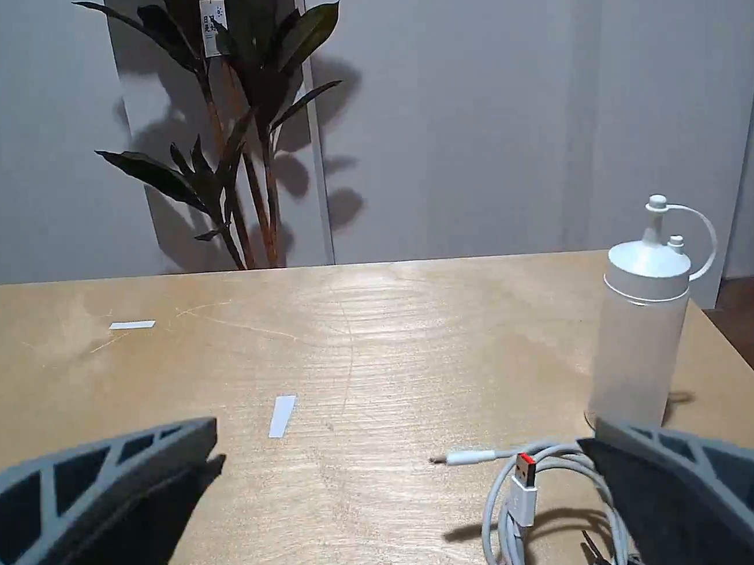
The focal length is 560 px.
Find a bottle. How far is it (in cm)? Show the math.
Position in the image: (644, 301)
Endpoints: (602, 303), (681, 328)
Apparent size = sqrt((681 - 602)**2 + (328 - 303)**2) = 83 px
Actual size ~ 4.9 cm
Distance = focal length * actual size / apparent size = 560 * 4.9 / 83 = 33.1 cm
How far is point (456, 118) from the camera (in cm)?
174.3
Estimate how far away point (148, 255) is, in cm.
183.9
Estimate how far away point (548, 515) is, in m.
0.32
